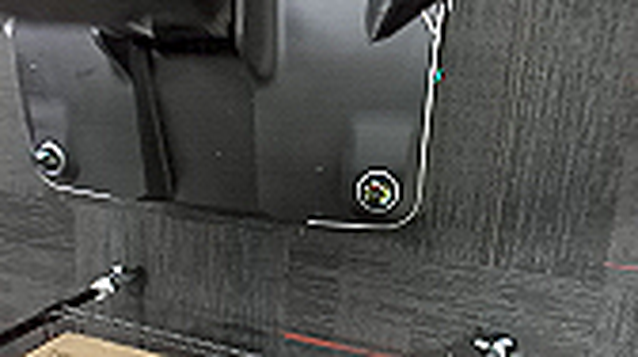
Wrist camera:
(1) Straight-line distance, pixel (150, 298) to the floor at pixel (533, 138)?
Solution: about 991 mm
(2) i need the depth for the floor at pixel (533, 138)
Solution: about 646 mm
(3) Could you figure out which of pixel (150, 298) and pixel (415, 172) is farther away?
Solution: pixel (150, 298)
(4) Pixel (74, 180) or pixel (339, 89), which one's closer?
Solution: pixel (339, 89)
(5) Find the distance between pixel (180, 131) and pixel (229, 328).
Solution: about 563 mm
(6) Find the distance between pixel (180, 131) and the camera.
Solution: about 542 mm
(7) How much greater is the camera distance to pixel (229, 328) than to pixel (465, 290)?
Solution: about 150 mm
